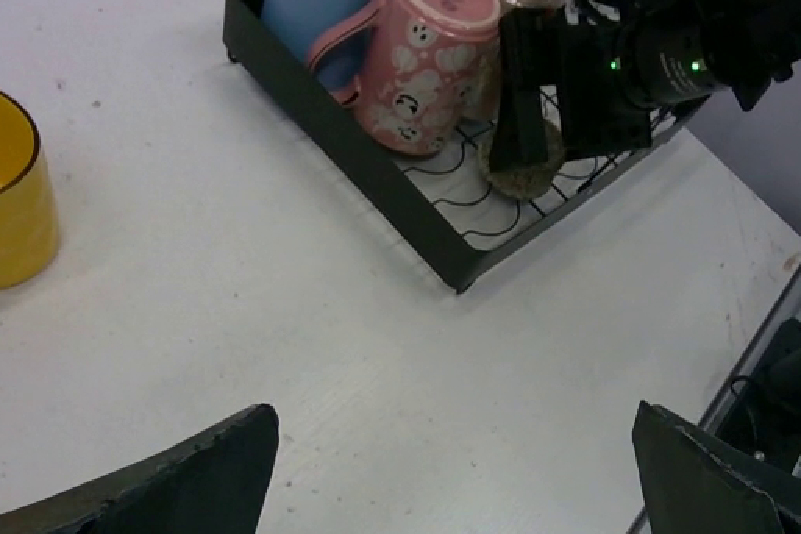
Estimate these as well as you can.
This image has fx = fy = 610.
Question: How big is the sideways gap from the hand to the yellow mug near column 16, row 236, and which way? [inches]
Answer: left by 9.6 in

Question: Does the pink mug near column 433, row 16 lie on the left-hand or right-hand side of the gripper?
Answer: left

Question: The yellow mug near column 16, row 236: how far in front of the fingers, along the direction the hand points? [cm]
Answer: 18.2 cm

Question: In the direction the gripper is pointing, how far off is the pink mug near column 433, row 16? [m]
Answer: 0.343 m

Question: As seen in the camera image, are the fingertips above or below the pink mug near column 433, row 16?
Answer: below

